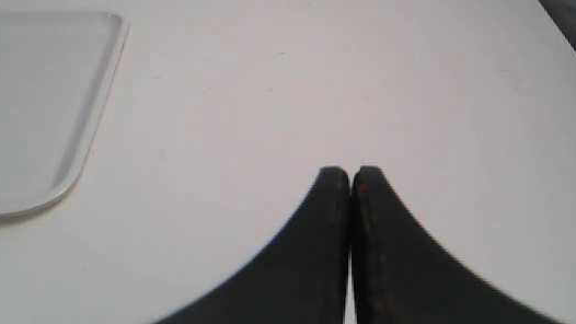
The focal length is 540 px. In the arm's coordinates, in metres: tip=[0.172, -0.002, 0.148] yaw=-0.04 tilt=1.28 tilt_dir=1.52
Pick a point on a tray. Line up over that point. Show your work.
Tray: pixel (54, 60)
Where the gripper would land: below the picture
Gap right in the picture ≈ -0.223 m
Gap up in the picture ≈ 0.294 m
Picture right, in the arm's axes = (cos(yaw), sin(yaw)) = (cos(-0.04), sin(-0.04)) = (0.999, -0.040)
Picture up, in the arm's axes = (-sin(yaw), cos(yaw)) = (0.040, 0.999)
Move = gap right · picture right + gap up · picture up = -0.223 · (0.999, -0.040) + 0.294 · (0.040, 0.999) = (-0.211, 0.303) m
New position = tip + move = (0.172, -0.002) + (-0.211, 0.303) = (-0.039, 0.301) m
Length of the move = √((-0.211)² + 0.303²) = 0.369 m
Lined up to begin with (within 0.02 m)? 0.369 ≥ 0.02, so no
